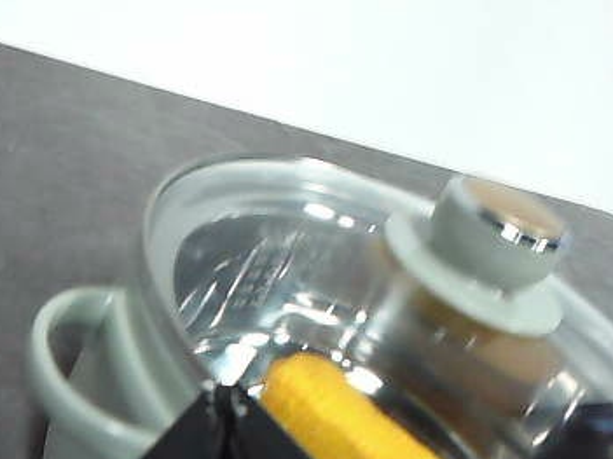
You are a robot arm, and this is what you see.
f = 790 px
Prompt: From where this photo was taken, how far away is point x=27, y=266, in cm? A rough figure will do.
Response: 46 cm

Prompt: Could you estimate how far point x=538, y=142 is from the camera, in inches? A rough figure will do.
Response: 42 in

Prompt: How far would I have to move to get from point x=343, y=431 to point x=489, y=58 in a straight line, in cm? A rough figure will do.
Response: 72 cm

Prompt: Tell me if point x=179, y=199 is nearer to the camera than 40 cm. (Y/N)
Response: Y

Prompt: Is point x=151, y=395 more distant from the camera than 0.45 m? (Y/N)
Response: N

